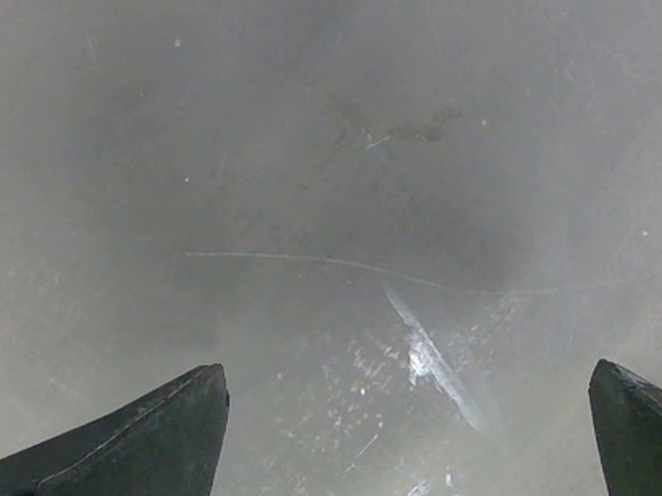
### Let me know the depth of the spot at x=391, y=41. (Unit: centimeters) Return JSON.
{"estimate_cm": 15.0}

### From where the camera sits, does the spot at x=575, y=126 lie nearer than the spot at x=661, y=474? Return JSON.
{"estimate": false}

### What's the distance from my viewpoint to the spot at x=570, y=359 in centimeters? Return JSON.
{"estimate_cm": 18.0}

